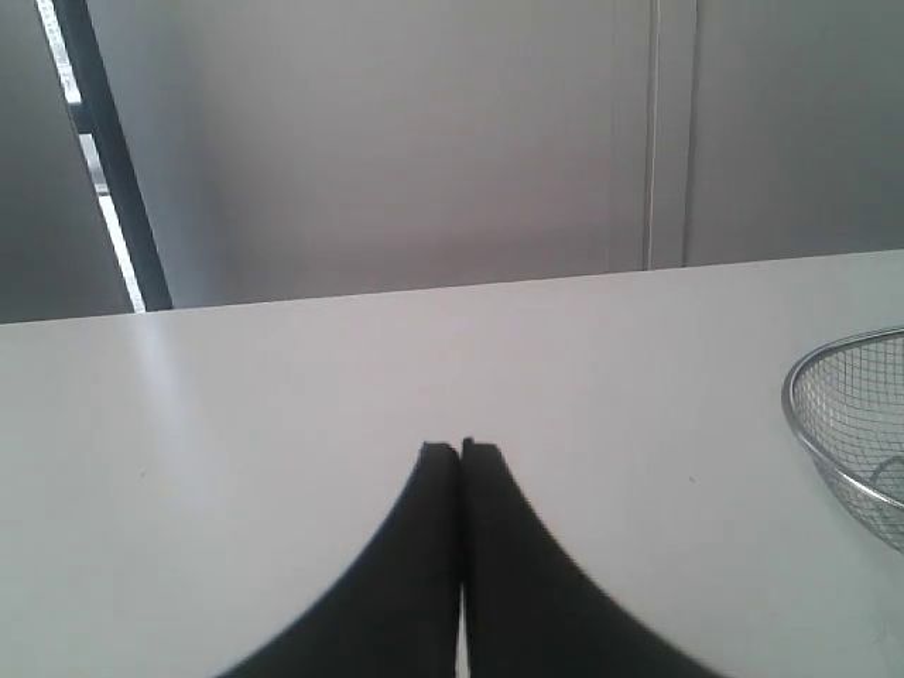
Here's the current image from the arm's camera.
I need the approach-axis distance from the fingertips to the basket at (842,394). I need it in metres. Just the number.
0.285
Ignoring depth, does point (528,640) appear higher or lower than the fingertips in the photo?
lower
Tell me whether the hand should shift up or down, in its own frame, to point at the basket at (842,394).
down
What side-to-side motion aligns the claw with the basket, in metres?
right 0.240
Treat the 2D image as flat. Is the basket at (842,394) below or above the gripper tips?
above
